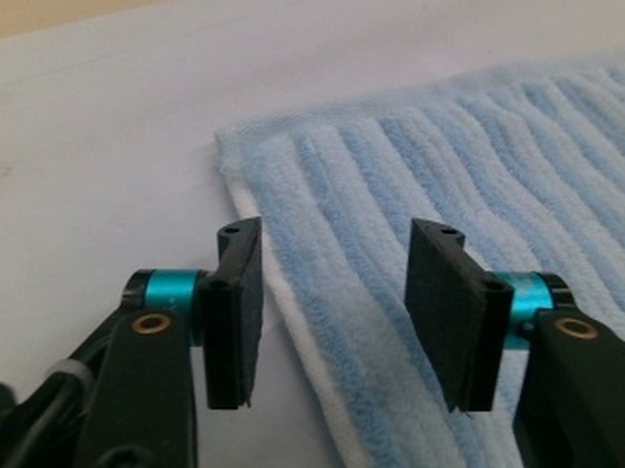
Looking at this photo, what's the depth of the spot at pixel x=473, y=168 in mm? Answer in JSON. Answer: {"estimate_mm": 161}
Hey, which is nearer the camera, the spot at pixel x=374, y=402 or the spot at pixel x=245, y=26? Answer in JSON. Answer: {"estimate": "spot at pixel x=374, y=402"}
depth of the spot at pixel x=282, y=316
I need it in mm. Answer in JSON. Answer: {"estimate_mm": 117}
Find which of the spot at pixel x=438, y=41 and the spot at pixel x=153, y=316 lies farther from the camera. Answer in JSON. Answer: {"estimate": "spot at pixel x=438, y=41"}
does the spot at pixel x=14, y=211 exceed 61 millimeters in distance from the camera
Answer in JSON. Answer: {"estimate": true}
How far is it from the spot at pixel x=473, y=168 over to the spot at pixel x=282, y=316 in mm? Answer in JSON. Answer: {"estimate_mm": 94}
